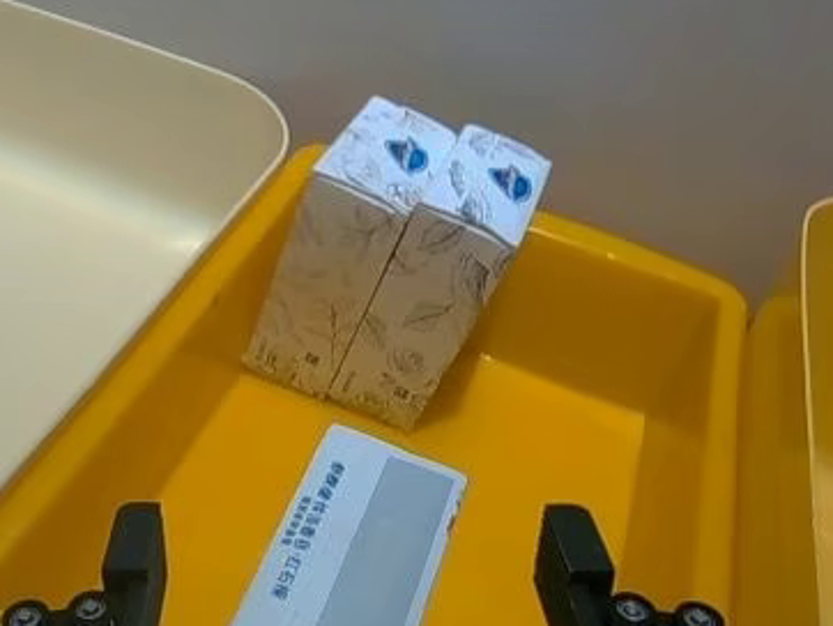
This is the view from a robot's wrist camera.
The real width of the cream carton at (369, 180) is roughly 3.4 cm.
In real life, the cream carton at (369, 180) is about 11.3 cm long.
Of the cream carton at (369, 180) and the deep yellow bin at (594, 387), the camera is closer to the cream carton.
